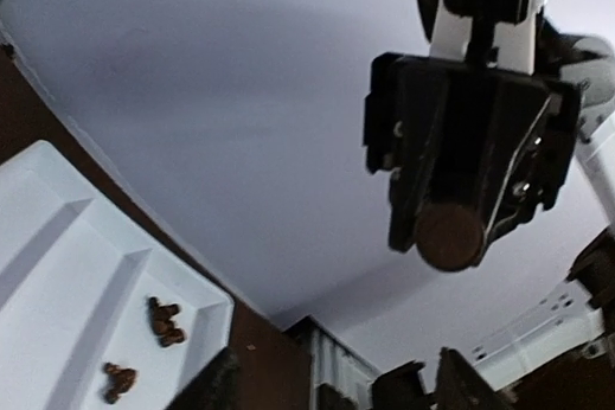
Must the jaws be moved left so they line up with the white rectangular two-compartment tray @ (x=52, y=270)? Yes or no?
yes
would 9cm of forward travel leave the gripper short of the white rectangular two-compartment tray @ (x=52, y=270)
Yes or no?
yes
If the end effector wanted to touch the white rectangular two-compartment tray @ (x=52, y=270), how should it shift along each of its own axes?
left: 24.9cm; down: 11.4cm; forward: 15.1cm
